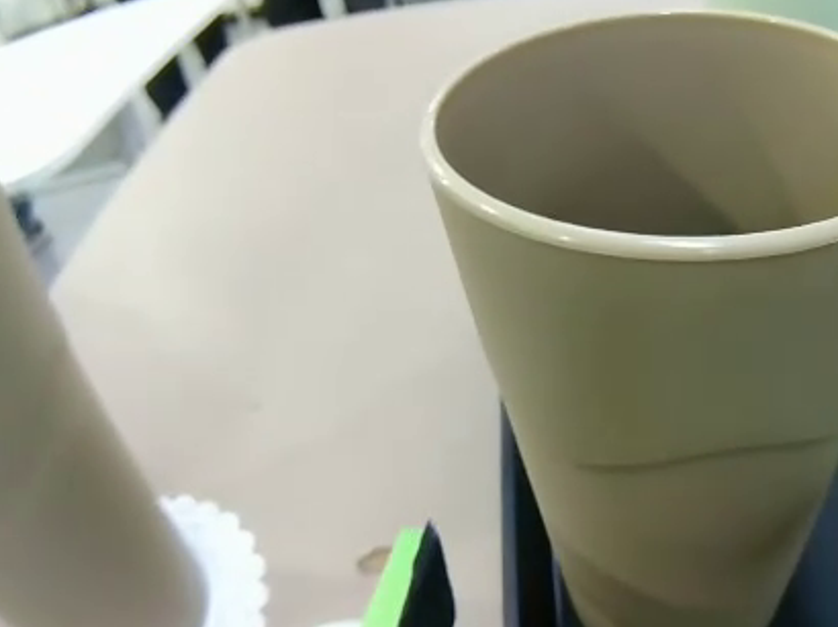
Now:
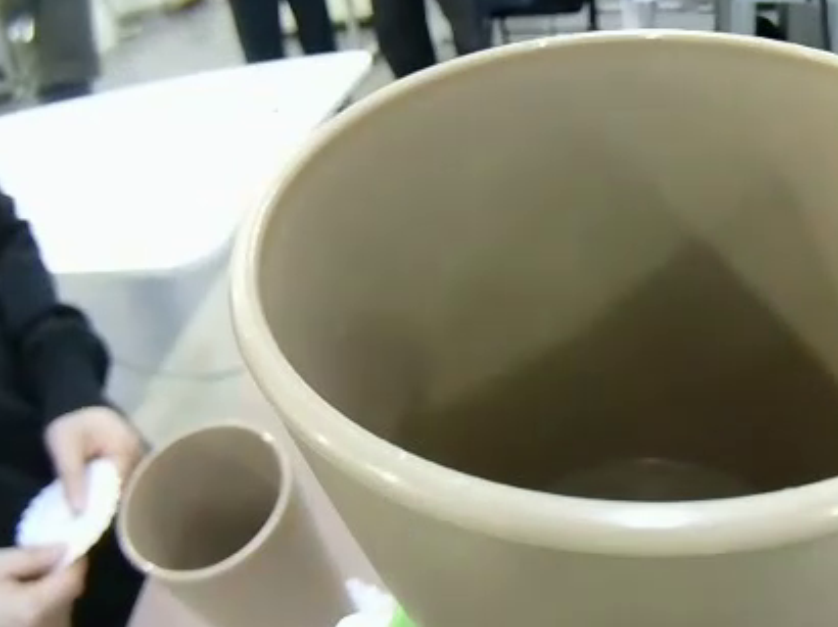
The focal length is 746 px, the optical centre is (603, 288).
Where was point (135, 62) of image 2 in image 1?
hidden
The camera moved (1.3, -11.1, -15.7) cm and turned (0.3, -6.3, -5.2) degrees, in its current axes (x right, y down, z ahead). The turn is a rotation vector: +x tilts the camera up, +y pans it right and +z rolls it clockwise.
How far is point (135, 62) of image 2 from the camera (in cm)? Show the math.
Same point in image 1: hidden, so can't triangulate
Estimated depth ≈ 379.5 cm
